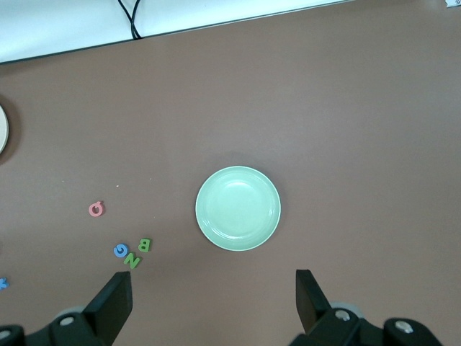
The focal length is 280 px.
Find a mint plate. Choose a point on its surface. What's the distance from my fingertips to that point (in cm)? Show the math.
Where the fingertips would meet: at (213, 275), depth ≈ 16.4 cm
Mint plate: at (238, 207), depth ≈ 67.0 cm
Forward = object depth - fingertip depth = 67.0 - 16.4 = 50.6 cm
Right of the fingertips ≈ 2.5 cm
Down from the fingertips ≈ 2.2 cm
Straight-line distance = √(forward² + right² + down²) = √(50.6² + 2.5² + 2.2²) = 50.7 cm
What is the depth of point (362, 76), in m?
0.671
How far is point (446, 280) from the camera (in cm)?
67.2
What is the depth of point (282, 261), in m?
0.673
